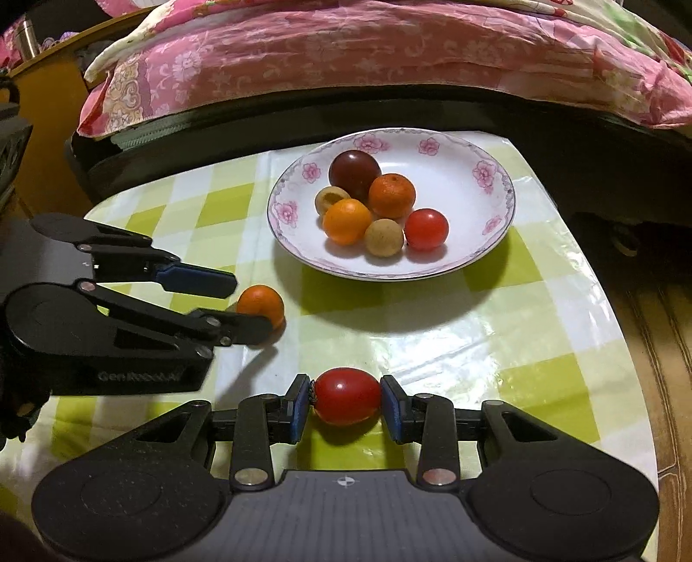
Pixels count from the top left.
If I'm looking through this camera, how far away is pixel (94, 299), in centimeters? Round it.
Roughly 9 centimeters.

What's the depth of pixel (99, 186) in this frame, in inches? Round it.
Pixel (99, 186) sits about 14 inches away.

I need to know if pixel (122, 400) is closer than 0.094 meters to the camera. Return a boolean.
False

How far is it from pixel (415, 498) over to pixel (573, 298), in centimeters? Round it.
Roughly 20 centimeters.

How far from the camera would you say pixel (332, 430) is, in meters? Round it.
I'd say 0.16 meters.

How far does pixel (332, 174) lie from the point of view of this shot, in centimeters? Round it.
It's about 24 centimeters away.

